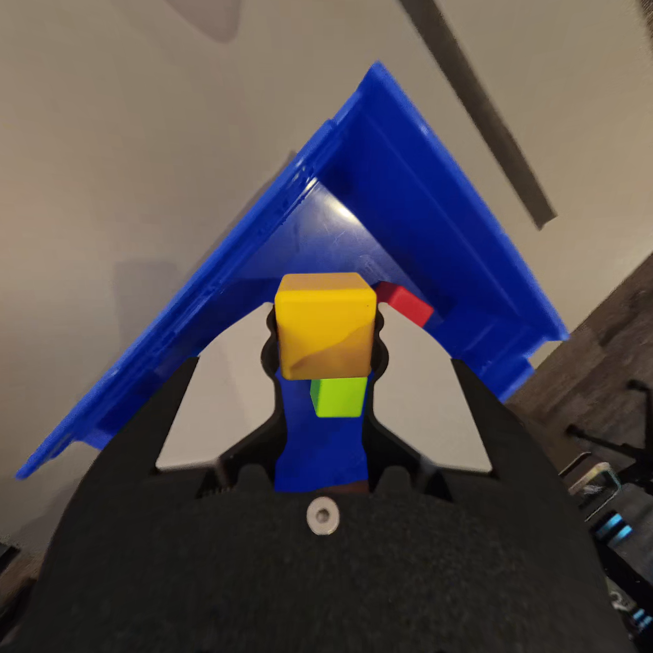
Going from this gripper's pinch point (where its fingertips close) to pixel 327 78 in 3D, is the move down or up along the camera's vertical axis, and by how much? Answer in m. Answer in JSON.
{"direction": "up", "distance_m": 0.184}

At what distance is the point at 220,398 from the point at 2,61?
277 mm

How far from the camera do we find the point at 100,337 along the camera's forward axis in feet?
0.748

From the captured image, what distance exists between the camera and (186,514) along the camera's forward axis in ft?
0.161

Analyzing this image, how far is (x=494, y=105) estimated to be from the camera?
24.4 cm

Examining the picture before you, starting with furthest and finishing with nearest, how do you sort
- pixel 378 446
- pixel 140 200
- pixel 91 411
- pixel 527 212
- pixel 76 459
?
pixel 527 212 → pixel 76 459 → pixel 140 200 → pixel 91 411 → pixel 378 446

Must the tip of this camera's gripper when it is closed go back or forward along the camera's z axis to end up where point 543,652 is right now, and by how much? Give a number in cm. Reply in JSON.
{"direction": "back", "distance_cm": 10.7}

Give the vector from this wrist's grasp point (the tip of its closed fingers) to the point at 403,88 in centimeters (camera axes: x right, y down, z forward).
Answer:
(6.5, -18.7, 8.3)

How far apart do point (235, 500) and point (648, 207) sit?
483 mm

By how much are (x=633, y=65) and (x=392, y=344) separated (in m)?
0.402

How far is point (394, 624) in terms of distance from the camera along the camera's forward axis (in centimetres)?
3.8

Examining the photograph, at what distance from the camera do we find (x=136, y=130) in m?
0.198

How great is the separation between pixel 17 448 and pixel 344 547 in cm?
33.9

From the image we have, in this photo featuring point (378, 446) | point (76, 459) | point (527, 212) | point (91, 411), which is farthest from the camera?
point (527, 212)

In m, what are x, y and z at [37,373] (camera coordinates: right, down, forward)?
(-0.238, 0.039, 0.225)

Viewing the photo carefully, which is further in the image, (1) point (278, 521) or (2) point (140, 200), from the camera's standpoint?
(2) point (140, 200)

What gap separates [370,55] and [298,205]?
0.414 ft

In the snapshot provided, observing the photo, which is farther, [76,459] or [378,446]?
[76,459]

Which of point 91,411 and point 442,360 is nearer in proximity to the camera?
point 442,360

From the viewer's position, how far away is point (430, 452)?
64 millimetres

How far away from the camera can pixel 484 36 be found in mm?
228

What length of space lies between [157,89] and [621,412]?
2207 millimetres

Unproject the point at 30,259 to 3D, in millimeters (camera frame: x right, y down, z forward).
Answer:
(-221, -50, 205)

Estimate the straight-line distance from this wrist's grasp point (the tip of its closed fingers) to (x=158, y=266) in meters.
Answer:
0.162

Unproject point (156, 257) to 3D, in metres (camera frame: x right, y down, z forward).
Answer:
(-0.137, -0.056, 0.221)

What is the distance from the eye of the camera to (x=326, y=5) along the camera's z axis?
201 mm

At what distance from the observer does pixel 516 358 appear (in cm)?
20.7
